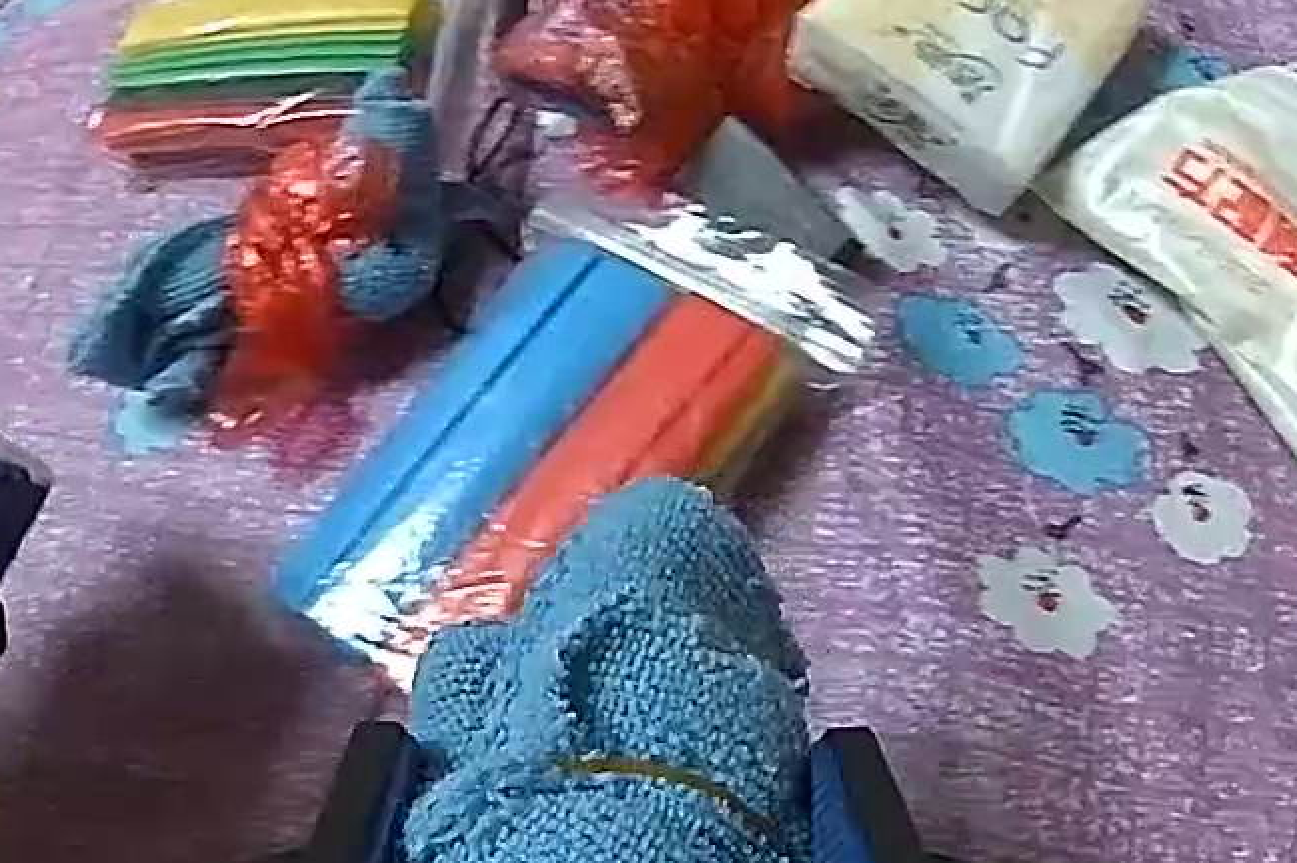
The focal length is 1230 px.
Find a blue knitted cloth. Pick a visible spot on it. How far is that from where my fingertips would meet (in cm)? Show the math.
Where the fingertips would meet: at (611, 770), depth ≈ 12.9 cm
Blue knitted cloth: at (602, 846), depth ≈ 10.0 cm
Ahead = object depth - fingertip depth = 10.0 - 12.9 = -2.9 cm
Right of the fingertips ≈ -0.1 cm
Down from the fingertips ≈ -0.2 cm
Straight-line distance = sqrt(ahead^2 + right^2 + down^2) = sqrt((-2.9)^2 + (-0.1)^2 + (-0.2)^2) = 2.9 cm
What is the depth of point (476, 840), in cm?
10.2
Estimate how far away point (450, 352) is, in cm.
21.2
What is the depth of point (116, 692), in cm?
21.3
